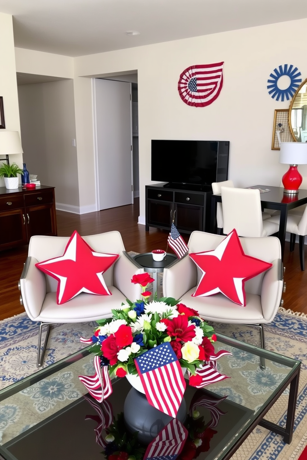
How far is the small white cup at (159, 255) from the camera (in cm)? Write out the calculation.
Edge pixels: (151, 254), (166, 254)
Actual size: about 10.9 cm
Size in the image = 166 - 151 = 15 px
Focal length: about 390 px
Depth = focal length * actual size / size in the image = 390 * 10.9 / 15 = 283.4 cm
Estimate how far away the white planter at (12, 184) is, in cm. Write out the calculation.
Edge pixels: (4, 183), (18, 183)
Actual size: about 16.6 cm
Size in the image = 18 - 4 = 14 px
Depth = focal length * actual size / size in the image = 390 * 16.6 / 14 = 462.4 cm
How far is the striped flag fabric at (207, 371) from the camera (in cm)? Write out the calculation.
Edge pixels: (189, 385), (230, 353)
Actual size: about 22.1 cm
Size in the image = sqrt((230 - 189)^2 + (385 - 353)^2) = 52 px
Depth = focal length * actual size / size in the image = 390 * 22.1 / 52 = 165.8 cm
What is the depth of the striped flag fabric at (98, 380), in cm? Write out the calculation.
Edge pixels: (79, 375), (102, 401)
Actual size: about 14.0 cm
Size in the image = sqrt((102 - 79)^2 + (401 - 375)^2) = 35 px
Depth = focal length * actual size / size in the image = 390 * 14.0 / 35 = 156.0 cm
